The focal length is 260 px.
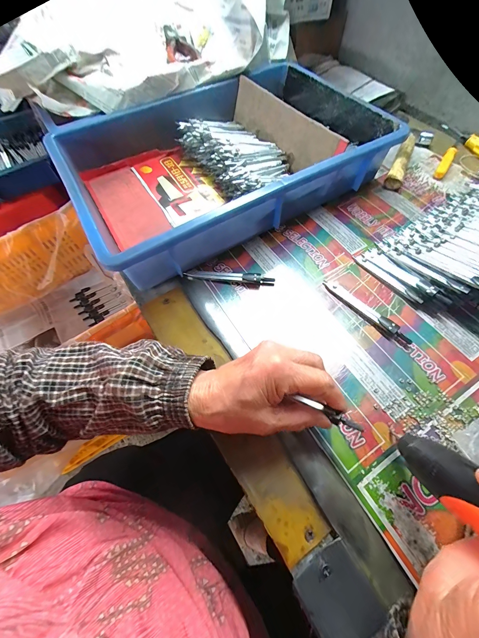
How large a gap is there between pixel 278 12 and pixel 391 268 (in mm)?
487

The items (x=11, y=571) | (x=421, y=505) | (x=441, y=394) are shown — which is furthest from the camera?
(x=441, y=394)

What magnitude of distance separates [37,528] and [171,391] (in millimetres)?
146

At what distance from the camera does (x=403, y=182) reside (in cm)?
41.4

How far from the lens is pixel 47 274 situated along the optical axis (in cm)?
65.3

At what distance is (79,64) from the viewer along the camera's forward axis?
0.37m

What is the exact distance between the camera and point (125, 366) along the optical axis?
0.676ft

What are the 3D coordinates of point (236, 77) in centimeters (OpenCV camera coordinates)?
(-0.5, -39.7, 42.8)

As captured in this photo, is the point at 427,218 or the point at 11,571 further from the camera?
the point at 427,218

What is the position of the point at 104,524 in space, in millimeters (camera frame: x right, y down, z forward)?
(-131, 200, 253)

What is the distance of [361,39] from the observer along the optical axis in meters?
0.52

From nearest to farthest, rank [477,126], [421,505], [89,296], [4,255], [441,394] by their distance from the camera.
[421,505]
[441,394]
[477,126]
[4,255]
[89,296]

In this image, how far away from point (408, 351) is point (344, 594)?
0.22m

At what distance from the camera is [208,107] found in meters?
0.44

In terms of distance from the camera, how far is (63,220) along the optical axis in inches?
23.03

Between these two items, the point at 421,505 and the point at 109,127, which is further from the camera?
the point at 109,127

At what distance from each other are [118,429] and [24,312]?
0.64 m

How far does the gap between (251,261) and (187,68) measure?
319mm

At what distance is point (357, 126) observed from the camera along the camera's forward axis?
16.04 inches

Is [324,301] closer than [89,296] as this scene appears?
Yes

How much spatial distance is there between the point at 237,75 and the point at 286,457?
0.56 meters

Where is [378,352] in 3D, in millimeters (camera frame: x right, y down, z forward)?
(152, 37, 284)

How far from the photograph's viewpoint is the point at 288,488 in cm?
22.8
